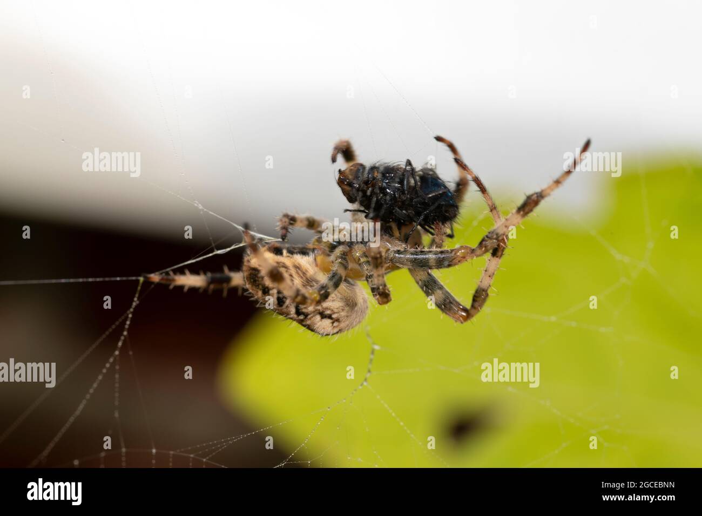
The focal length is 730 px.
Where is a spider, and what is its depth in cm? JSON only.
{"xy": [400, 245], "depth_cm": 5.0}
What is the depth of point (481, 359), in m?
0.061
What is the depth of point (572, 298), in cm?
6.2
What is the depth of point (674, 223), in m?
0.058
